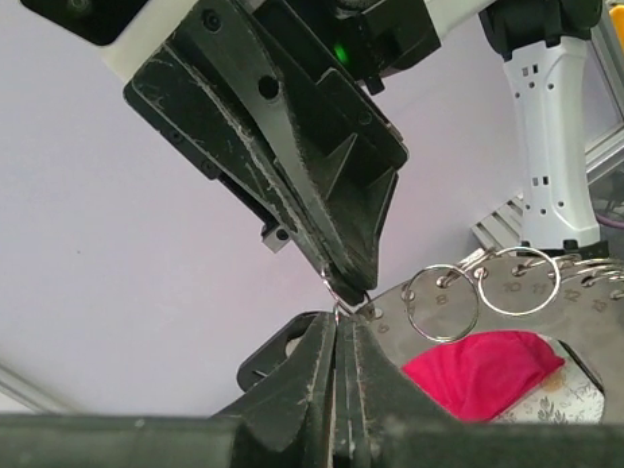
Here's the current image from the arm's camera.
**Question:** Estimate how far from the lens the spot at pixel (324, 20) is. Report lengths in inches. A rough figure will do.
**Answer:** About 12 inches from the camera.

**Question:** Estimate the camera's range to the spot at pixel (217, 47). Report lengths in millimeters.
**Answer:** Maybe 194 millimeters.

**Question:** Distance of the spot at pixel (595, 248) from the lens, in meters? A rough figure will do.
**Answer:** I'd say 0.48 meters.

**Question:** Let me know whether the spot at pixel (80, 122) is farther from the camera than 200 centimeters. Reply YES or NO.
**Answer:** NO

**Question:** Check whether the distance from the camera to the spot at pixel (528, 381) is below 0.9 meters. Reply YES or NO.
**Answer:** YES

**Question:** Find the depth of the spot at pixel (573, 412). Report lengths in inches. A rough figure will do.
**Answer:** About 21 inches from the camera.

